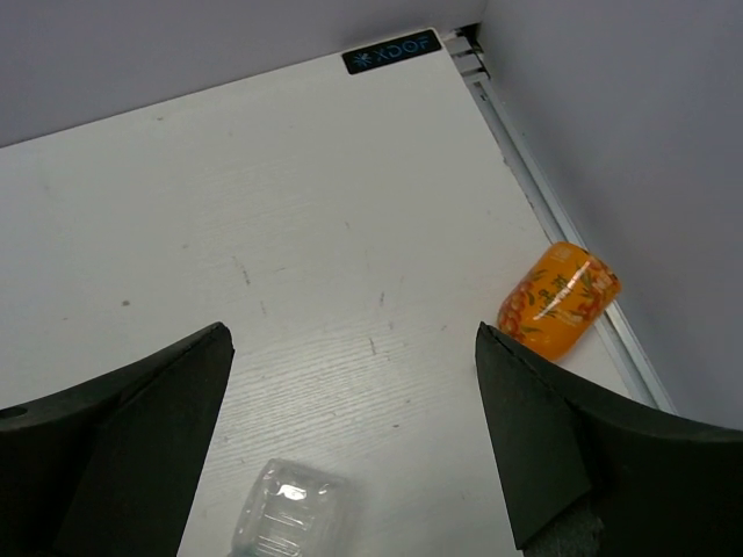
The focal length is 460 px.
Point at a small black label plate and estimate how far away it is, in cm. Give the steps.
Position in the image: (413, 45)
Edge pixels: (346, 64), (437, 38)
Size in the image = √((437 - 346)² + (64 - 38)²) = 95 px
Real size ≈ 10.9 cm
Distance from the camera = focal length × real size / size in the image = 460 × 10.9 / 95 = 52.8 cm
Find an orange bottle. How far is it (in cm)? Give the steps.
Position in the image: (565, 290)
Edge pixels: (527, 275), (588, 327)
Size in the image = √((588 - 527)² + (327 - 275)²) = 80 px
Real size ≈ 5.9 cm
Distance from the camera = focal length × real size / size in the image = 460 × 5.9 / 80 = 33.9 cm
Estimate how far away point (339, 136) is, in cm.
46.9
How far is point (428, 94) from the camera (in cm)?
48.5
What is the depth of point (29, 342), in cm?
40.2
